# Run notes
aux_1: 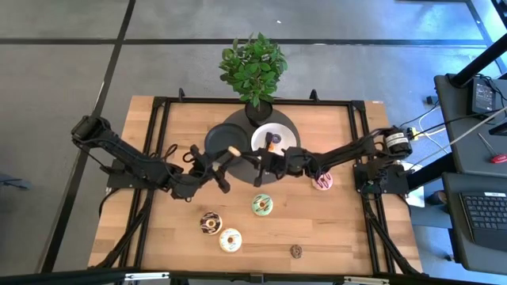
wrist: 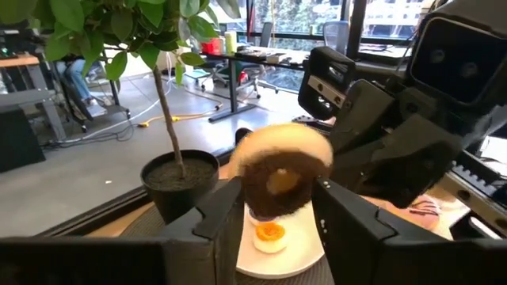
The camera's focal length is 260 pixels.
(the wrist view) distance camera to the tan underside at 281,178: 11.2cm
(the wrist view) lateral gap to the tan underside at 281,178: Right 0.1cm
